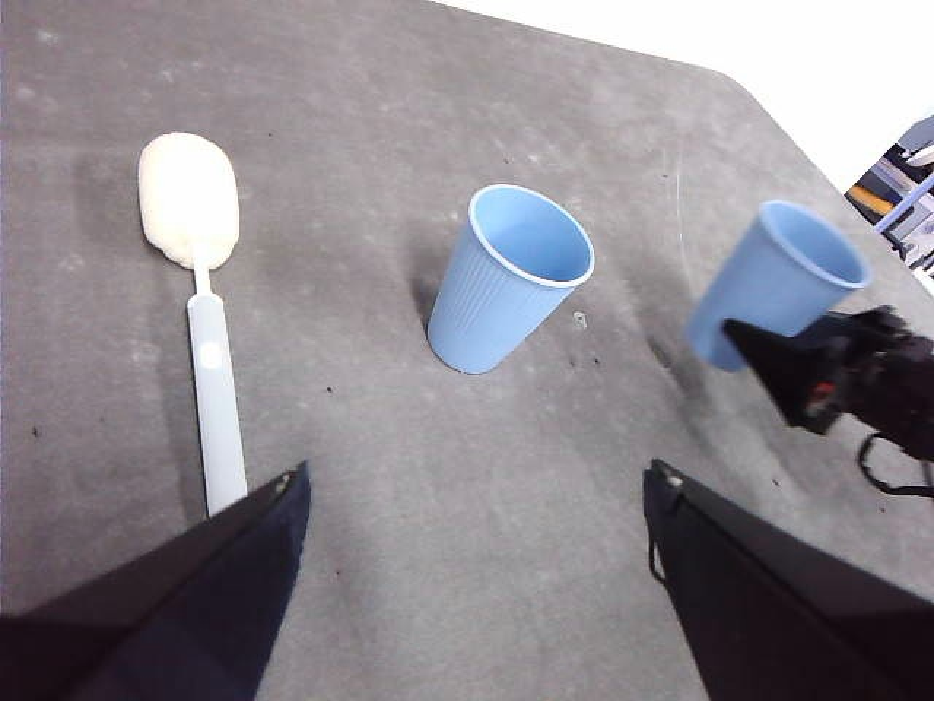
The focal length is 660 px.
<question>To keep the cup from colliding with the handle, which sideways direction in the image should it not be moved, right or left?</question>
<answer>left</answer>
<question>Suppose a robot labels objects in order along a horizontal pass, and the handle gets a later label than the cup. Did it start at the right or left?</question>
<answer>right</answer>
